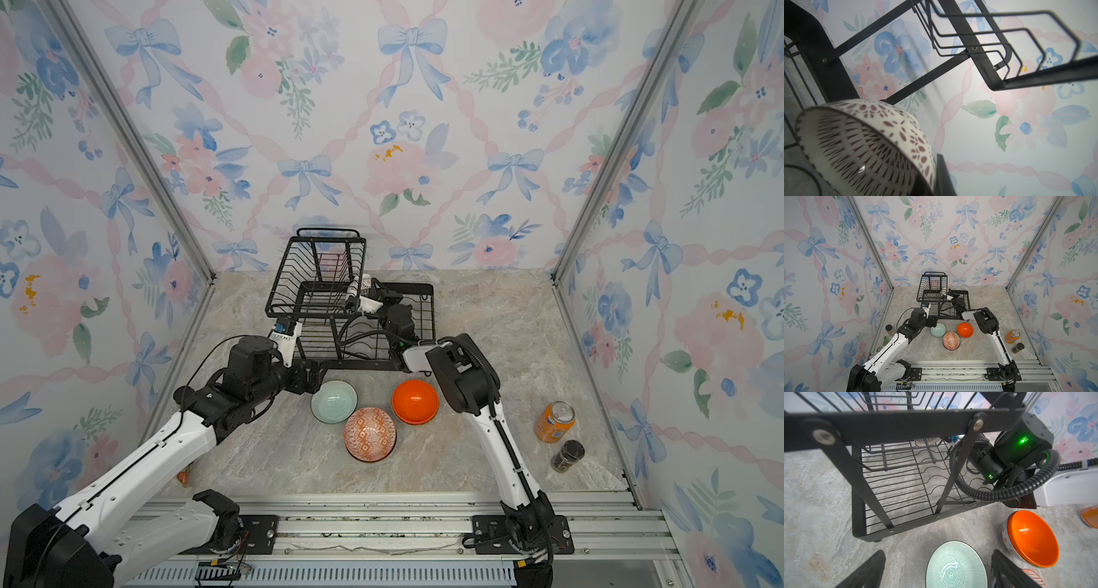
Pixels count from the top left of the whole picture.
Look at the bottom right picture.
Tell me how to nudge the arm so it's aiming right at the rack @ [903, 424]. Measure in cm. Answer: left: 2.1cm, then up: 9.2cm
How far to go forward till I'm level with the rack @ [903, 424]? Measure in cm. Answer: about 1.6cm
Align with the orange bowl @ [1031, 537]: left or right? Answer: right
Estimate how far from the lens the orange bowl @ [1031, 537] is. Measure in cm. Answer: about 27.9cm
